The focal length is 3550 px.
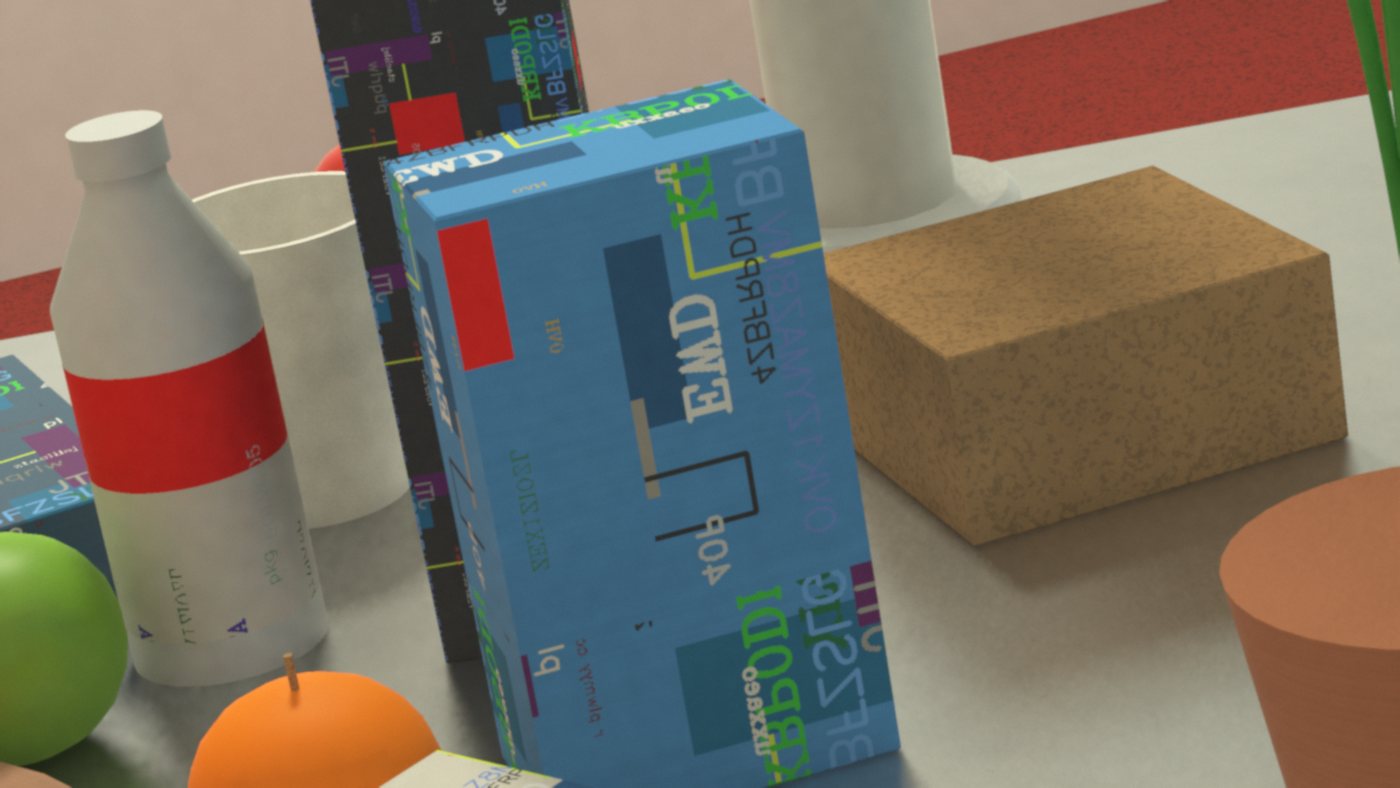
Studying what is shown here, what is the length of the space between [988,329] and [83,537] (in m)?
0.31

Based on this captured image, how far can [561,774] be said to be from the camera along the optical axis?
973 millimetres

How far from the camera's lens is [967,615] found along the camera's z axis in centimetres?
107.9

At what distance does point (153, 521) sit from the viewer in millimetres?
1103

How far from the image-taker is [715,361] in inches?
37.39

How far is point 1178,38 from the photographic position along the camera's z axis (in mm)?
4710

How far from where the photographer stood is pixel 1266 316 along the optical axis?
3.730 feet

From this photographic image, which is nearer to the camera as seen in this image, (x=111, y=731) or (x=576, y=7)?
(x=111, y=731)

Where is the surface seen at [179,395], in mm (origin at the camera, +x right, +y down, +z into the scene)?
(-160, 0, 1088)

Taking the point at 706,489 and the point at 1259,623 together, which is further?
the point at 706,489

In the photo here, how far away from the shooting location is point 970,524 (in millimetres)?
1123

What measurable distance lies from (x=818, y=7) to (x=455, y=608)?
12.51 inches

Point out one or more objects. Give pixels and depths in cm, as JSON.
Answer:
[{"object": "bottle", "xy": [180, 421], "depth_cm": 109.1}]

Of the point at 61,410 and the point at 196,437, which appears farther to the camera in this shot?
the point at 61,410

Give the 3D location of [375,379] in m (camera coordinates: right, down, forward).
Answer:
(-0.112, -0.005, 1.223)

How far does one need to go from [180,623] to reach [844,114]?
34.7 cm

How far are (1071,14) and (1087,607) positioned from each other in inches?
151.76

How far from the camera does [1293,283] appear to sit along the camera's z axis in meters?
1.14
